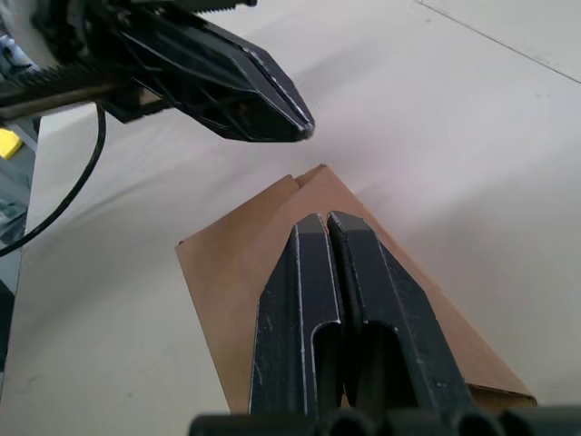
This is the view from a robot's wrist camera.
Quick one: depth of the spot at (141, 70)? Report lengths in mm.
119mm, roughly.
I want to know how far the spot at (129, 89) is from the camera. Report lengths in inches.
It's 5.2in away.
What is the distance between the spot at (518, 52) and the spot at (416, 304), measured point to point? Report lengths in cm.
The distance is about 25.2cm.
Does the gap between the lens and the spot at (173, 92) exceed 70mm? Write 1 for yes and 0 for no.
1
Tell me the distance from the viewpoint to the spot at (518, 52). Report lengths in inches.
That's 9.3in.
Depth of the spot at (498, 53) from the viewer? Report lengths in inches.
Close to 9.4in.
